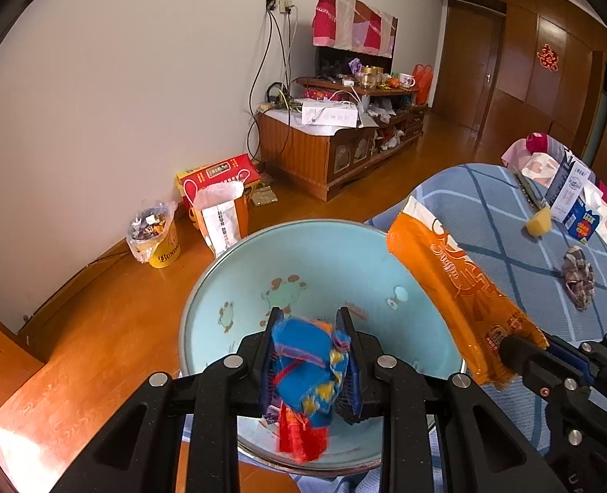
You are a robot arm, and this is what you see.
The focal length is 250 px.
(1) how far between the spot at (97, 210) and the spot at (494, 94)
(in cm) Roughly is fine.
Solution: 393
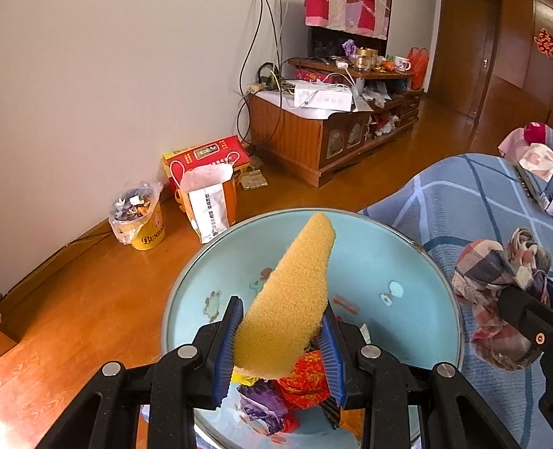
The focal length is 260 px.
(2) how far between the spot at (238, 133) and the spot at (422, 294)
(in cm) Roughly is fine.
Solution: 131
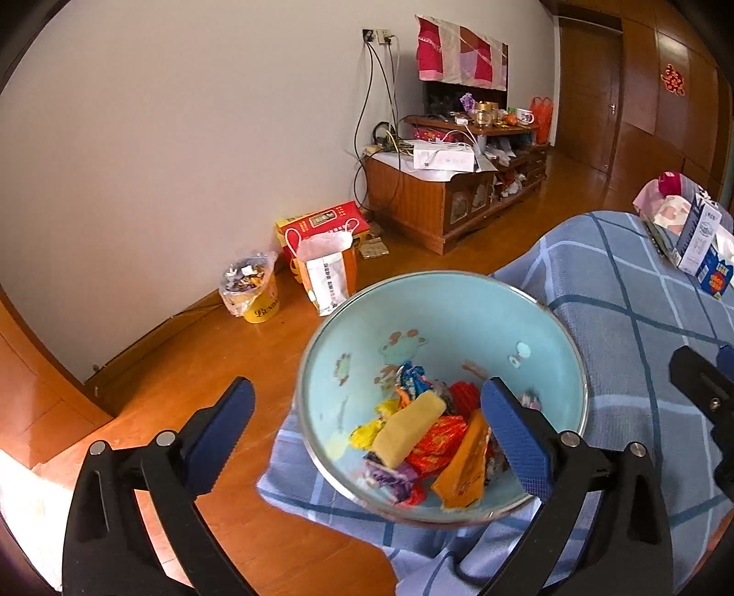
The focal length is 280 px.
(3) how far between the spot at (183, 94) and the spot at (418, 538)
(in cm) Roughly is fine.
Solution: 130
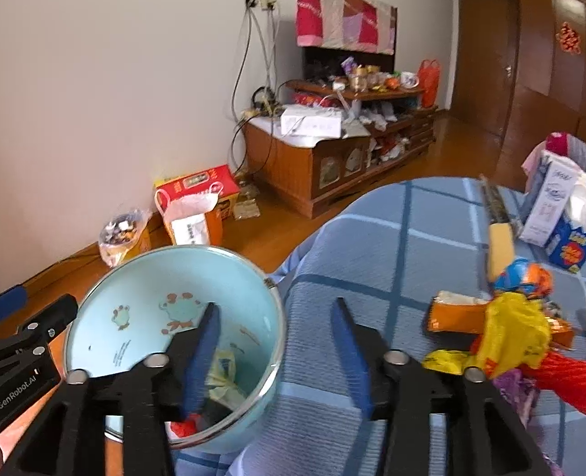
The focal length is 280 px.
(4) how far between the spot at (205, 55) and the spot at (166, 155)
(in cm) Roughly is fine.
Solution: 50
